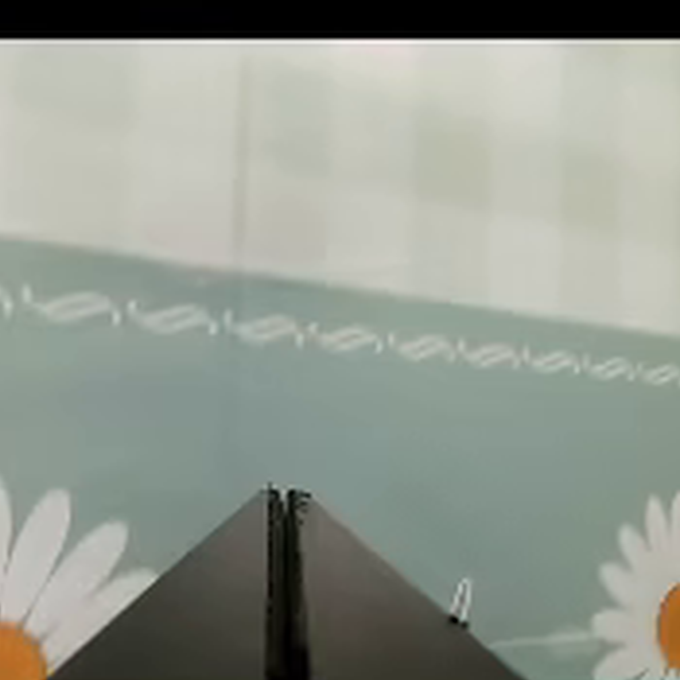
In this photo, of the surface at (600, 557) and the surface at (36, 71), the one closer to the camera is the surface at (36, 71).
In this photo, of the surface at (165, 503) and the surface at (347, 211), the one closer to the camera is the surface at (165, 503).
In this photo, of the surface at (87, 476) and the surface at (542, 456), the one closer to the camera is the surface at (87, 476).
